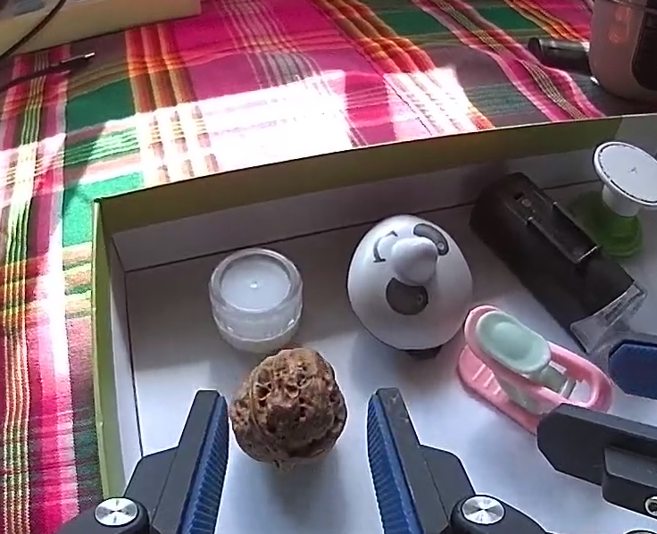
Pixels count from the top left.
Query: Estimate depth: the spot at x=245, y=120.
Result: 24.2 centimeters
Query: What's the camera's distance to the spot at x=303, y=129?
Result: 23.9 centimeters
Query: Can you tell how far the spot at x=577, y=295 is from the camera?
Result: 16.3 centimeters
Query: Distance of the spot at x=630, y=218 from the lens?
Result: 19.3 centimeters
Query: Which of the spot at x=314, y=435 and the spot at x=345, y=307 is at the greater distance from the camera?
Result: the spot at x=345, y=307
